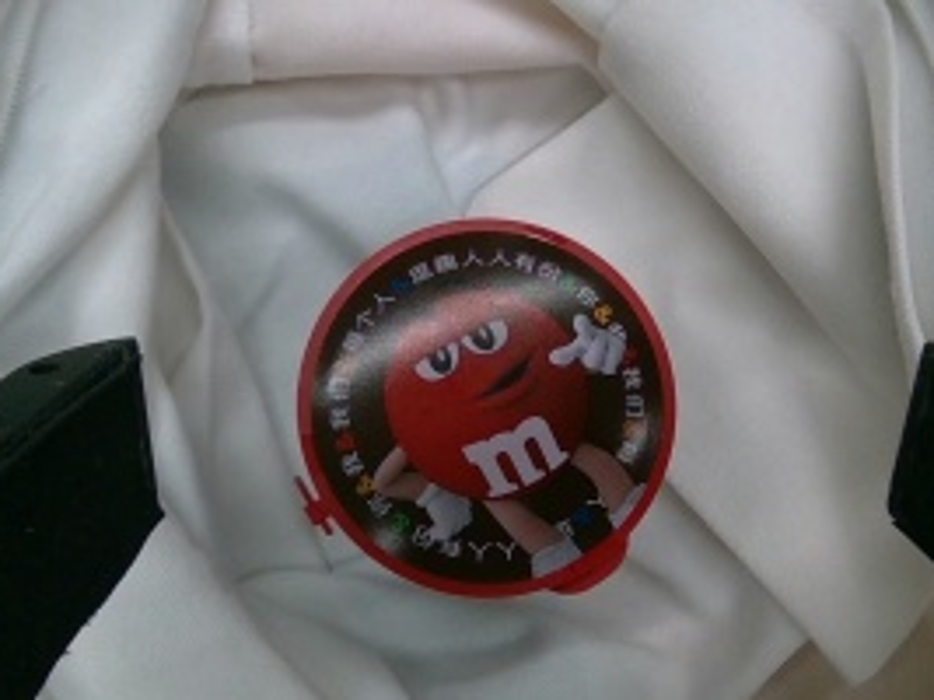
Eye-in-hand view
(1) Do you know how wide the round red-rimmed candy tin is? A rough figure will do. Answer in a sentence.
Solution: I'd put it at 6 cm.
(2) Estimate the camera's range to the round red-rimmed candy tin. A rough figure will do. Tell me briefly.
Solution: About 13 cm.
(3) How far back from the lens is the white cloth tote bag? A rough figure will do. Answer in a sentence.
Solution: Its depth is about 16 cm.
